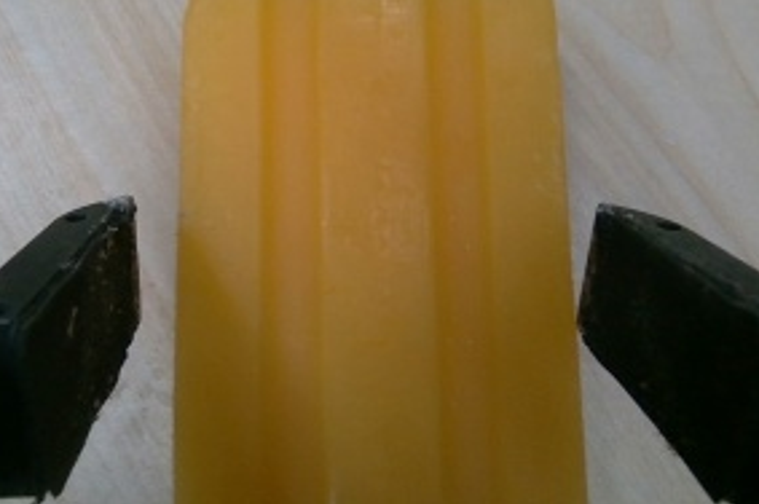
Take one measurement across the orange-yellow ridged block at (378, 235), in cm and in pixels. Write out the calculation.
Real size: about 7.0 cm
Opposite edges: (178, 235), (567, 235)
Apparent size = 567 - 178 = 389 px
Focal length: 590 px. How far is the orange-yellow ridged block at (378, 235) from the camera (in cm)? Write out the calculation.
Depth = focal length * real size / apparent size = 590 * 7.0 / 389 = 10.6 cm
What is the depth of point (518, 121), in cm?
10.7
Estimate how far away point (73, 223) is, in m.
0.083
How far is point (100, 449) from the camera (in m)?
0.127
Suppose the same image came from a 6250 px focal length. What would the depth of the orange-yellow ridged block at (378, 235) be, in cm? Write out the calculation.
Depth = focal length * real size / apparent size = 6250 * 7.0 / 389 = 112.5 cm
